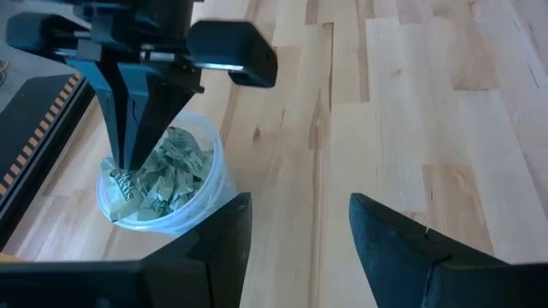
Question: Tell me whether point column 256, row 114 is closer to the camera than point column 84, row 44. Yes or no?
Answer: No

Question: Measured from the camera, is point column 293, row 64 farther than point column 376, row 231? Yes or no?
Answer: Yes

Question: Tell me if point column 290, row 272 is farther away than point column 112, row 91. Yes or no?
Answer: Yes

